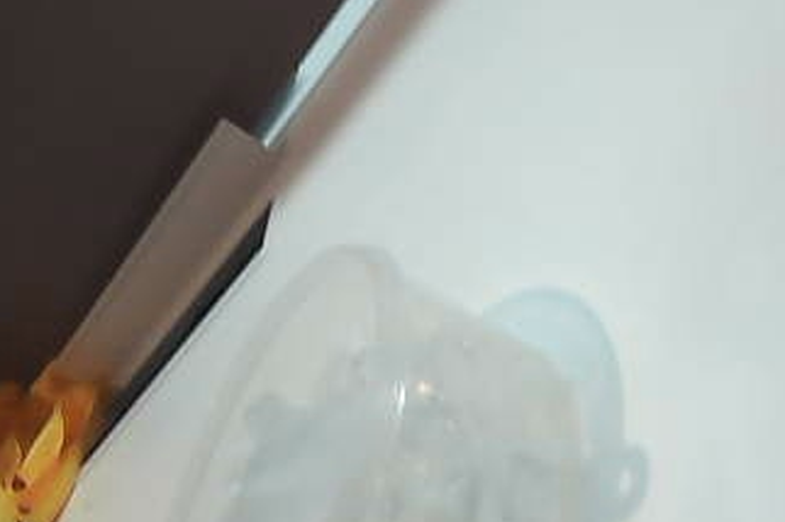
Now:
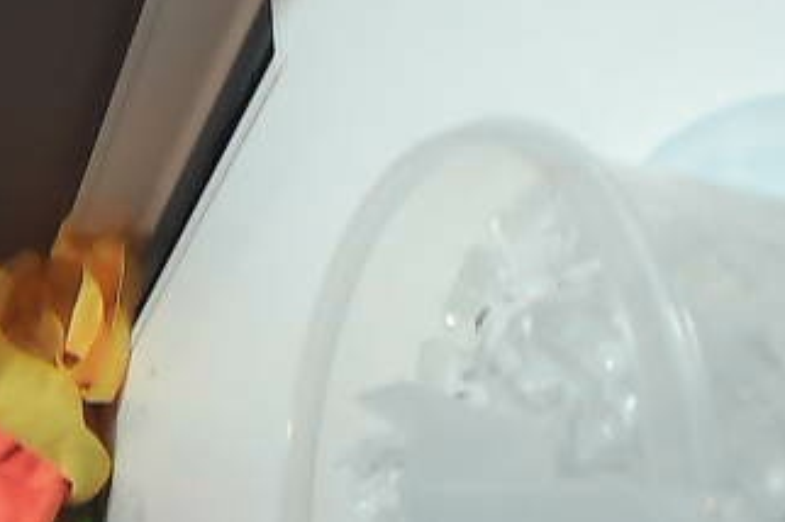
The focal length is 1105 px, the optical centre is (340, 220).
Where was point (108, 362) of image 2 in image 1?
[50, 493]
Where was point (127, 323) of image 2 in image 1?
[78, 461]
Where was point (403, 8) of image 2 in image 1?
[357, 224]
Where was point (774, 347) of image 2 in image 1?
[469, 393]
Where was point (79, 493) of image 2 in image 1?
out of view
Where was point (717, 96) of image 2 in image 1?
[512, 291]
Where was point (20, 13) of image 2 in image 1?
[72, 177]
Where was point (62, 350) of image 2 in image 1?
[14, 474]
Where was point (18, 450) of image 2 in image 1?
out of view
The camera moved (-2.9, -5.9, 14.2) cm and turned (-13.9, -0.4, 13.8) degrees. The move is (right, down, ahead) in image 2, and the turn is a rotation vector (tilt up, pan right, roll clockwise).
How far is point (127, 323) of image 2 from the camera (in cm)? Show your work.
In image 1: (78, 461)
Lens distortion: small
With the camera's turn undone = (78, 461) rotated by (13.9, 0.4, -13.8) degrees = (125, 244)
Parallax in y = 244 - 323 = -79 px
Pixels from centre = 244 - 220 = 24 px
Depth = (focal length * move down - pixels from centre * move ahead) / parallax = (1105 * (-5.9) - 24 * 14.2) / (-79) = (-6519.5 - 340.8) / (-79) = -6860.3 / (-79) = 86.8 cm
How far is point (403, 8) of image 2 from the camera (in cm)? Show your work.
In image 1: (357, 224)
Lens distortion: small
With the camera's turn undone = (357, 224) rotated by (13.9, 0.4, -13.8) degrees = (333, -52)
Parallax in x = 333 - 403 = -70 px
Pixels from centre = 333 - 340 = -7 px
Depth = (focal length * move right - pixels from centre * move ahead) / parallax = (1105 * (-2.9) - (-7) * 14.2) / (-70) = (-3204.5 - (-99.4)) / (-70) = -3105.1 / (-70) = 44.4 cm
